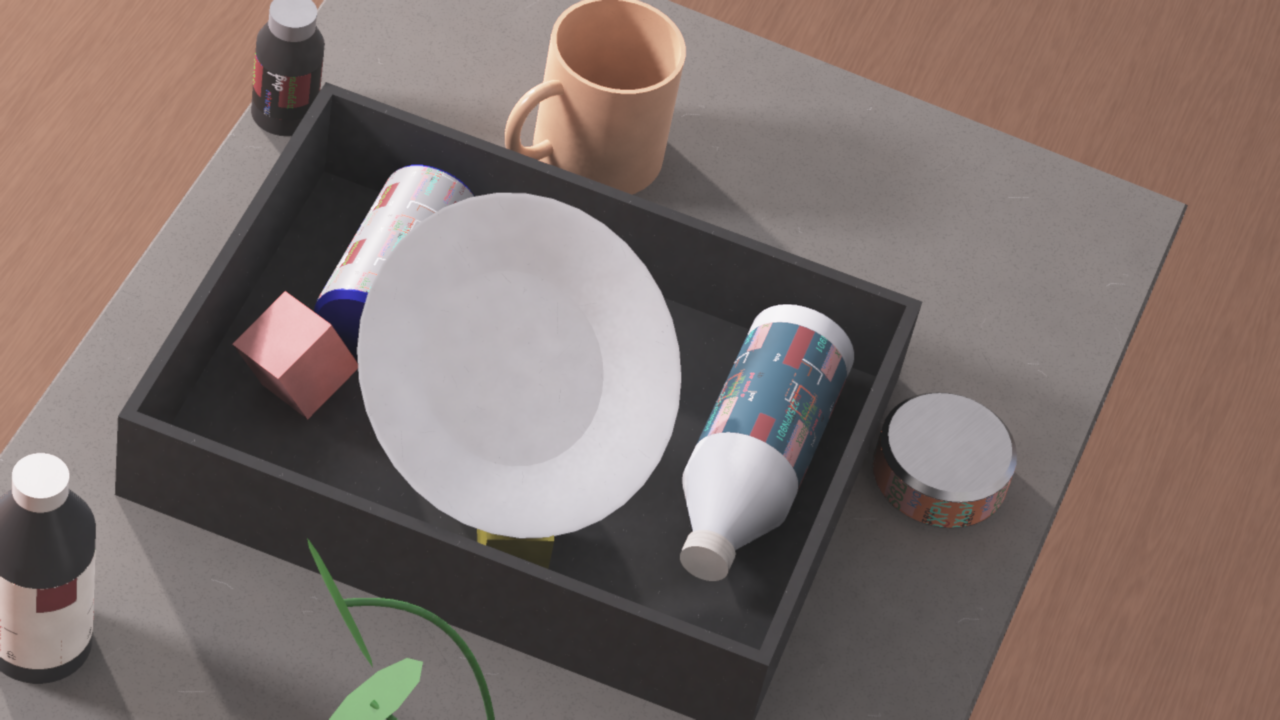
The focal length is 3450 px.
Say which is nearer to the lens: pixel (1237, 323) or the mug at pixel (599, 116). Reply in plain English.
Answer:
It looks like the mug at pixel (599, 116) is nearer.
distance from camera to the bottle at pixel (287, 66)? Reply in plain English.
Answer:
The camera is 219cm from the bottle at pixel (287, 66).
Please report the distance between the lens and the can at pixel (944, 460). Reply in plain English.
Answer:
Around 210cm.
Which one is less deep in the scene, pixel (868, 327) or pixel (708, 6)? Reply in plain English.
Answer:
Pixel (868, 327) is closer to the camera.
